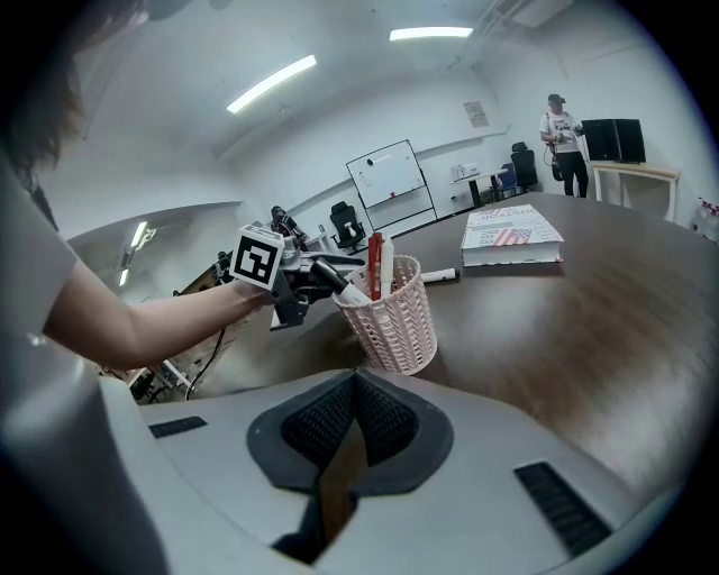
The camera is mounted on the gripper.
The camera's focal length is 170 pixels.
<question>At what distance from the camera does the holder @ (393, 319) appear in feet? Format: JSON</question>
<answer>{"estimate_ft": 0.4}</answer>
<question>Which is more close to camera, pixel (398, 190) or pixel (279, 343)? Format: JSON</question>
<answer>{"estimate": "pixel (279, 343)"}</answer>
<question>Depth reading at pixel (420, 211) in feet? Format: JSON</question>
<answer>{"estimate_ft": 10.1}</answer>
